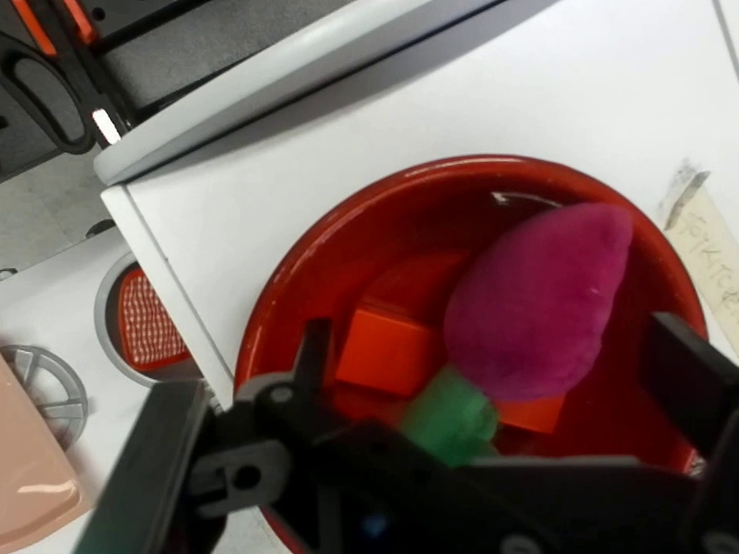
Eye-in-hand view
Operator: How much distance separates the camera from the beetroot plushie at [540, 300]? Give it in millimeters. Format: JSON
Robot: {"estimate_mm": 171}
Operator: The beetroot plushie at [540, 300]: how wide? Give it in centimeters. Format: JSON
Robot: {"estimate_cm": 5.0}
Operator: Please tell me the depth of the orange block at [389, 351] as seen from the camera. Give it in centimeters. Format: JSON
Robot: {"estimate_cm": 21.5}
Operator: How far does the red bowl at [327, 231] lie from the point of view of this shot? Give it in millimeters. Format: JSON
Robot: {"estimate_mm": 171}
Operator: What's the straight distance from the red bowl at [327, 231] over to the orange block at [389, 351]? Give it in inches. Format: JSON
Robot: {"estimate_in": 2.5}
